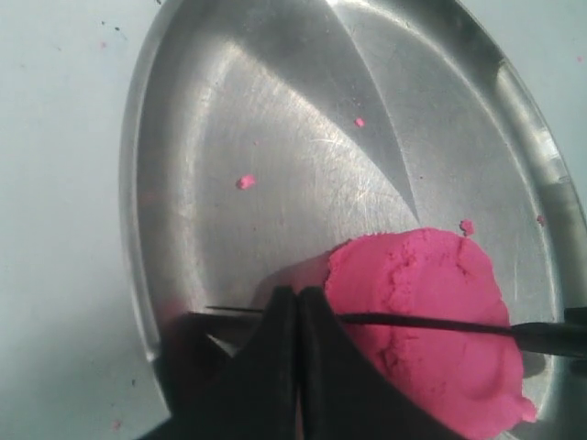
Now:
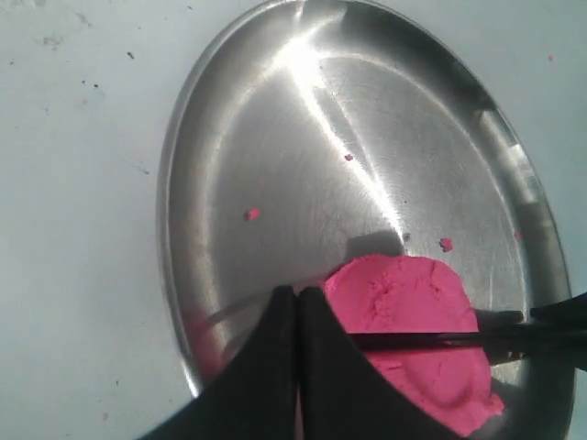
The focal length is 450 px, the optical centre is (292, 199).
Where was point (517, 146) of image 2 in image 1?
[546, 135]
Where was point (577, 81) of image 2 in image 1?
out of view
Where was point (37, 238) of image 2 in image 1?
[31, 188]
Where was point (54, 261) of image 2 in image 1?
[51, 216]
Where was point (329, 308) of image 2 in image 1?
on the gripper
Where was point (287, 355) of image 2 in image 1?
on the gripper
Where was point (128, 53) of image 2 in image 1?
out of view
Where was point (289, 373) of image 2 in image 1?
on the gripper
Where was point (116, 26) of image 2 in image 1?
out of view
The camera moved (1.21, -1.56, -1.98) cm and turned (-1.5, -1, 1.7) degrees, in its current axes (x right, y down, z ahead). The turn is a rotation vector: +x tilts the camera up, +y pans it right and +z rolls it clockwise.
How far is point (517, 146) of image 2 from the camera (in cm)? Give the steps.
Same point in image 1: (546, 135)
Lens distortion: small
Corrected for the turn = (546, 135) rotated by (1.5, 1, -1.7) degrees = (555, 114)
Parallax in x = 555 - 517 = 38 px
Pixels from centre = 555 - 292 = 263 px
Depth = (focal length * move right - pixels from centre * move ahead) / parallax = (450 * 1.21 - 263 * (-1.98)) / 38 = (544.5 - (-520.74)) / 38 = 1065.24 / 38 = 28.0 cm
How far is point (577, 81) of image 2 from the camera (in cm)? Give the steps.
Same point in image 1: out of view, so can't triangulate
Depth by eye: about 41.1 cm
